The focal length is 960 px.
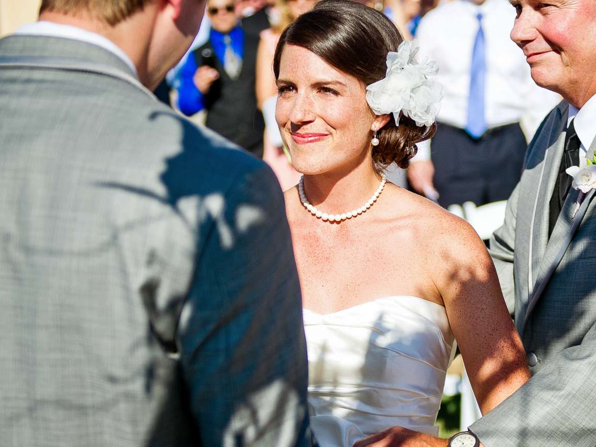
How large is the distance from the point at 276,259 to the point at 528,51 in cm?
172

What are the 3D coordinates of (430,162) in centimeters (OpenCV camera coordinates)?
(101, -47, 721)

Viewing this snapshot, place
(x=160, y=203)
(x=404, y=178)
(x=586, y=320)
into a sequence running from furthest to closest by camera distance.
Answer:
(x=404, y=178) → (x=586, y=320) → (x=160, y=203)

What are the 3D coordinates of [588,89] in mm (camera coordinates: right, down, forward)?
(916, -426, 2942)

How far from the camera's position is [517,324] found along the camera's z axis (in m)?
3.02

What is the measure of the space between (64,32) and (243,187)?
42 cm

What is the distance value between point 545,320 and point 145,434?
1542 mm

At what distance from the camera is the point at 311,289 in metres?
3.18

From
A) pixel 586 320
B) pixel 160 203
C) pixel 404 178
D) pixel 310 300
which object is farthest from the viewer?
pixel 404 178

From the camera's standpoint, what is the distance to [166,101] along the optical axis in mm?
8731

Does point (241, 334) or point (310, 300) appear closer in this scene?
point (241, 334)

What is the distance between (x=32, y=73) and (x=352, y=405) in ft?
5.56

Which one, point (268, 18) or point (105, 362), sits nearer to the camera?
point (105, 362)

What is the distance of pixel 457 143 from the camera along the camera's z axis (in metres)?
7.26

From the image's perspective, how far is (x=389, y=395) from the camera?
3001mm

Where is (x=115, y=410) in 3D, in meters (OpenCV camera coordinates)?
(-0.29, 0.30, 1.58)

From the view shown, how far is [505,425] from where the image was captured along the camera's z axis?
2.31 meters

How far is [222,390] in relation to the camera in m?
1.55

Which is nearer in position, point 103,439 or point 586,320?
point 103,439

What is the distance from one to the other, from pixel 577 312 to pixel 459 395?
3.52 m

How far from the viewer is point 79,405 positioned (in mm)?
1579

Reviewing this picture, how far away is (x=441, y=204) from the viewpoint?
739 cm

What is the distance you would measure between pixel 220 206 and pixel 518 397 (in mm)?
1126
